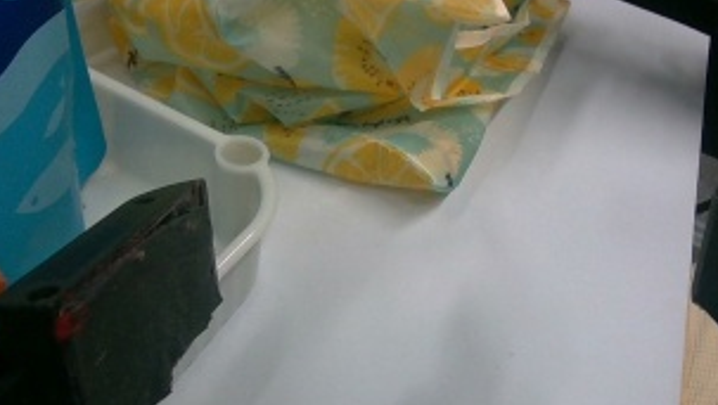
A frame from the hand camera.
(1) How far off is the surface at <437, 157> from whoever took this picture?
Solution: Roughly 20.1cm.
(2) Measure the surface at <178, 162> to the surface at <427, 363>, straight line.
Solution: I get 10.6cm.
(3) Could you estimate how far the surface at <235, 143> is from the camera?
Solution: Estimated at 16.6cm.
(4) The surface at <178, 162> or the surface at <539, 105>, farther from camera?
Solution: the surface at <539, 105>
(5) Quick one: depth of the surface at <498, 252>?
Solution: The depth is 20.2cm.
